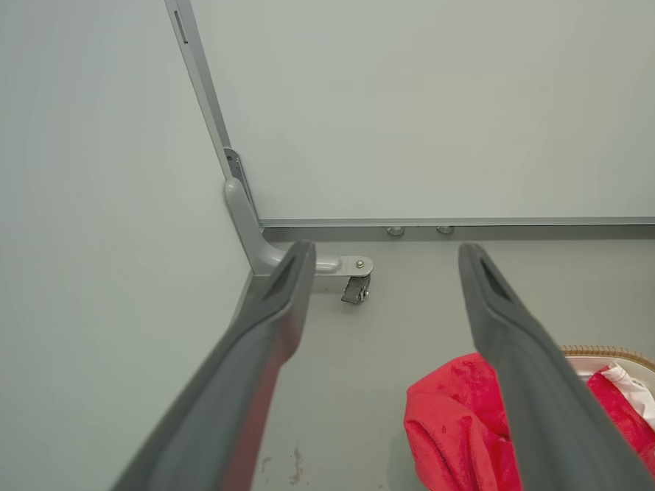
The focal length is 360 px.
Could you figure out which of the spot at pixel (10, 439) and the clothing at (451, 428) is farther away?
clothing at (451, 428)
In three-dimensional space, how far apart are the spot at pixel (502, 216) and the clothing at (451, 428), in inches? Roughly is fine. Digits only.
19
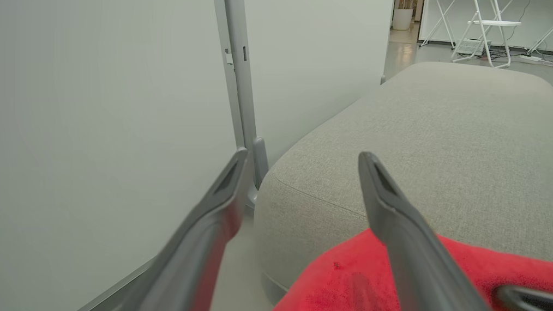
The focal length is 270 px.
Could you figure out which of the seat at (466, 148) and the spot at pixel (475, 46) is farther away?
spot at pixel (475, 46)
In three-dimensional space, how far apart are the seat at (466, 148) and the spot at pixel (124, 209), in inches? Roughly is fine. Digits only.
26
